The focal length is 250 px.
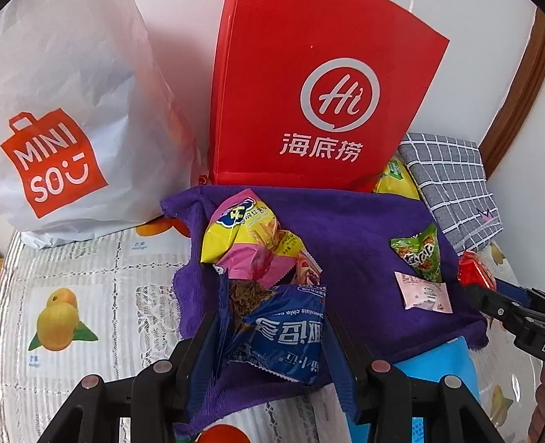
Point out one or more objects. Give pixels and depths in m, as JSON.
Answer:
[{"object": "blue snack packet", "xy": [279, 338], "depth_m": 0.103}]

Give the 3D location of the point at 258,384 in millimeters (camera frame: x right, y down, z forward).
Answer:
(-10, 112, 149)

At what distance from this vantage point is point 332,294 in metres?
0.245

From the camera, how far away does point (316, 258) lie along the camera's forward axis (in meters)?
0.273

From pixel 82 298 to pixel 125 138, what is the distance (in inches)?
6.09

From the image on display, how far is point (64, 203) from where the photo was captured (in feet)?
0.566

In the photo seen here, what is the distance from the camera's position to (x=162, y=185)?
0.235m

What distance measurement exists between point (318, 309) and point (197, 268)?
122mm

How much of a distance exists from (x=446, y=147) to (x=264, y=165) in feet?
1.285

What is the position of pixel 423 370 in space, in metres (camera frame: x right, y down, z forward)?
(0.121, 0.113, 0.148)

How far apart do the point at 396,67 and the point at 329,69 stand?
2.98 inches

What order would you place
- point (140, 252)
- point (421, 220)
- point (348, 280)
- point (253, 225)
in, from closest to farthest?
1. point (253, 225)
2. point (140, 252)
3. point (348, 280)
4. point (421, 220)

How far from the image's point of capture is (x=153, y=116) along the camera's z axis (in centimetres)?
18.1

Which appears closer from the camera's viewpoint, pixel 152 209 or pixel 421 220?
pixel 152 209

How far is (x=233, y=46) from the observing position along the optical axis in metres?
0.165

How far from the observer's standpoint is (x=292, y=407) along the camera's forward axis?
166mm

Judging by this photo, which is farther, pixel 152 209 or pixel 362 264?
pixel 362 264

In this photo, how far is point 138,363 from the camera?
16.4 centimetres
